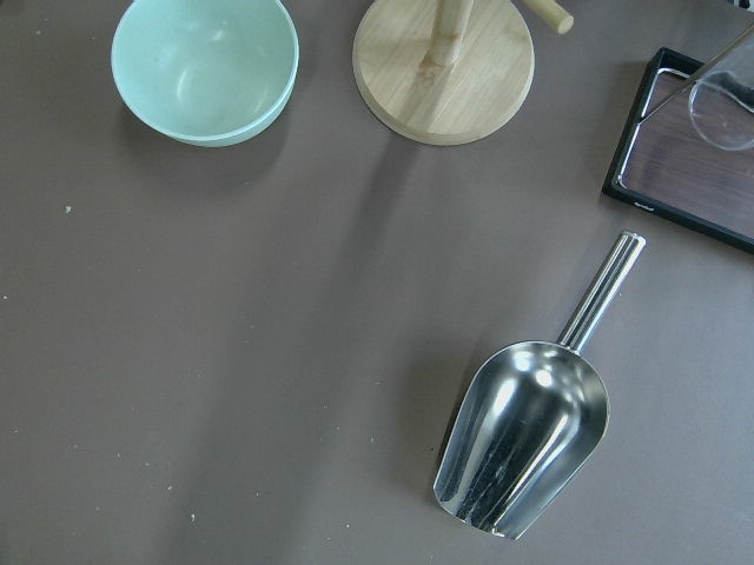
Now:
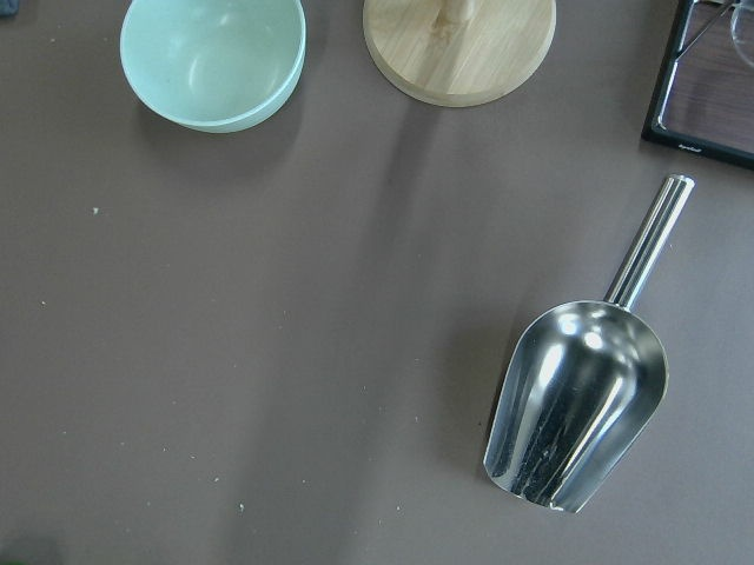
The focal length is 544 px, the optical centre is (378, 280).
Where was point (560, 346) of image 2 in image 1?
[512, 381]
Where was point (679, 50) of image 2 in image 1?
[642, 114]
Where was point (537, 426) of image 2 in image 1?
[486, 455]
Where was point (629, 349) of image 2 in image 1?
[576, 389]
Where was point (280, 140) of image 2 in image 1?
[263, 158]
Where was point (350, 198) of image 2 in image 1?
[326, 221]
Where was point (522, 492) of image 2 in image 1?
[467, 517]
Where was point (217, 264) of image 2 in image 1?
[188, 274]
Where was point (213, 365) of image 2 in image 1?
[176, 374]
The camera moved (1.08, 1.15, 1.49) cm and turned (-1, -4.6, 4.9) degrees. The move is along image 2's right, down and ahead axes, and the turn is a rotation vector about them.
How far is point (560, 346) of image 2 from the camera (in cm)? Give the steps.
Same point in image 1: (512, 381)
Lens distortion: small
Corrected for the turn = (512, 381) rotated by (1, 4.6, -4.9) degrees = (567, 360)
Shift in y = 360 - 346 = 14 px
Pixels from centre = 360 - 280 = 80 px
Depth = (focal length × move down - pixels from centre × move ahead) / shift = (544 × 1.15 - 80 × 1.49) / 14 = (625.6 - 119.2) / 14 = 506.4 / 14 = 36.2 cm
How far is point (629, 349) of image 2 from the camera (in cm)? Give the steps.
Same point in image 1: (576, 389)
Lens distortion: small
Corrected for the turn = (576, 389) rotated by (1, 4.6, -4.9) degrees = (635, 363)
Shift in y = 363 - 349 = 14 px
Pixels from centre = 363 - 280 = 83 px
Depth = (focal length × move down - pixels from centre × move ahead) / shift = (544 × 1.15 - 83 × 1.49) / 14 = (625.6 - 123.67) / 14 = 501.93 / 14 = 35.9 cm
